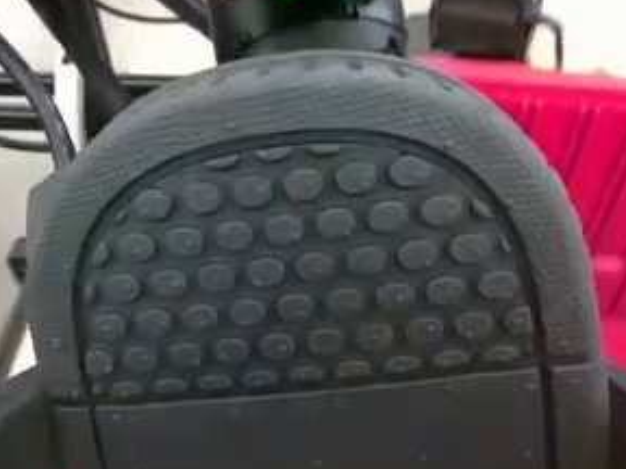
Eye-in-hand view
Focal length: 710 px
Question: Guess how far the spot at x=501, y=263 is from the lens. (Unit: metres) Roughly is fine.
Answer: 0.09

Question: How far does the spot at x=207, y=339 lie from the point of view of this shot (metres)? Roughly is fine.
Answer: 0.09

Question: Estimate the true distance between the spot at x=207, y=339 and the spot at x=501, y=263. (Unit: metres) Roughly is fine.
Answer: 0.04

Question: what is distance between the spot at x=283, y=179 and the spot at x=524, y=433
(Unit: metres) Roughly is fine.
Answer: 0.05

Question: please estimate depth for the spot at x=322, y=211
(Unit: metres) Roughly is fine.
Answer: 0.08

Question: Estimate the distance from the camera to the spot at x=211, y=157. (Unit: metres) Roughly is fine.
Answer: 0.08

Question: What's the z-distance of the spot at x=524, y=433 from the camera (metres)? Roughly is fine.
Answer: 0.09

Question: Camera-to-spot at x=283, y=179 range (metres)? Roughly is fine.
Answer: 0.08

